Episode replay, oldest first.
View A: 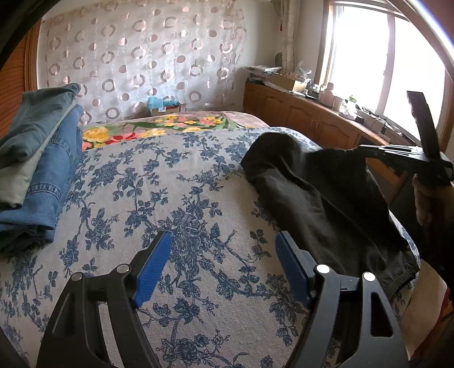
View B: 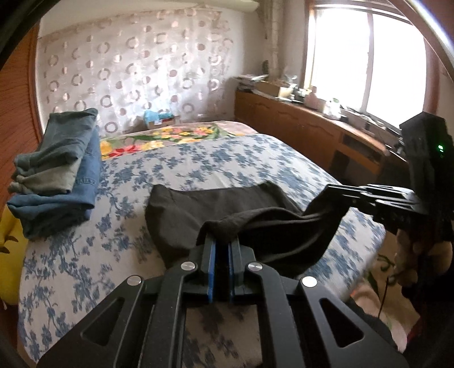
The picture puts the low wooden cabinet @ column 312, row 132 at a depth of 50 in.
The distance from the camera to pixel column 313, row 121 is 48 in.
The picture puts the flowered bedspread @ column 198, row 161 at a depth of 15 in.
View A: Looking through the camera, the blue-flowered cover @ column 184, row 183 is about 8 in away.
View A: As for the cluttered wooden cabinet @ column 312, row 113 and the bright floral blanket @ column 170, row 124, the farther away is the cluttered wooden cabinet.
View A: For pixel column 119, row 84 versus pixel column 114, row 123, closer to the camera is pixel column 114, row 123.
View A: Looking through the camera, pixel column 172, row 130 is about 37 in away.
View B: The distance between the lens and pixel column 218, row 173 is 13 in.
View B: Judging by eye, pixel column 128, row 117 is 62 in from the camera.
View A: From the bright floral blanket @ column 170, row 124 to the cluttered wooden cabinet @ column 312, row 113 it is 44 in.
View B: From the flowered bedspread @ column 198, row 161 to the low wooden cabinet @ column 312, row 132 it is 51 in.
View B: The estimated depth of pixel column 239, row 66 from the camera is 70 in.
